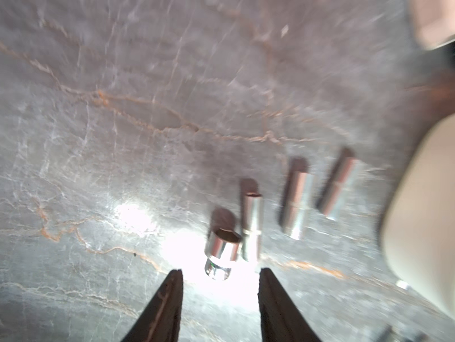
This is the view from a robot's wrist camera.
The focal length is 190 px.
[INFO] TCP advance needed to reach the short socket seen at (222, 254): 0.034 m.
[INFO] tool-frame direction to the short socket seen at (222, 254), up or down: Down.
